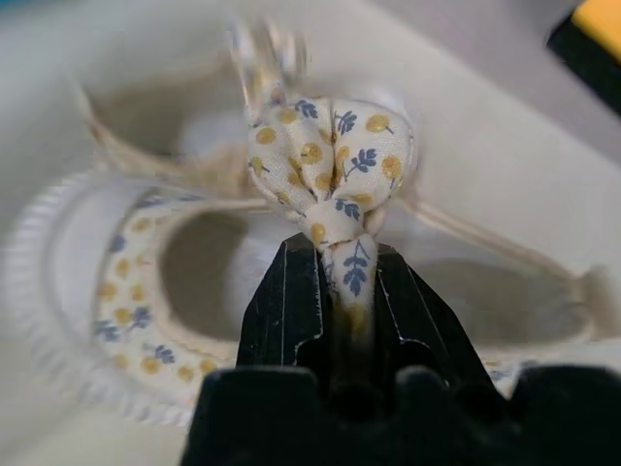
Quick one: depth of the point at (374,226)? 4 in
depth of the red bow no red bow in this image
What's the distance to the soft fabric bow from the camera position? 4 in
